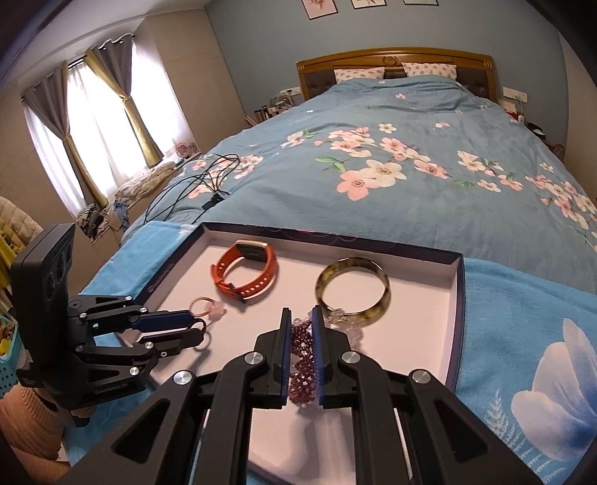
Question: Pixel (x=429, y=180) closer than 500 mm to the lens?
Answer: yep

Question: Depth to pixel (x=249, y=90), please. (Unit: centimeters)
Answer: 213.6 cm

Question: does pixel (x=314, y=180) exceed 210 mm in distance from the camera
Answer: yep

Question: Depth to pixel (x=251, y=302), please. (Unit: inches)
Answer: 8.2 in

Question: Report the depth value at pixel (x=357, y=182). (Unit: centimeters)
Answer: 40.2 cm

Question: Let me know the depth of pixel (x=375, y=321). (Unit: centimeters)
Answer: 16.2 cm

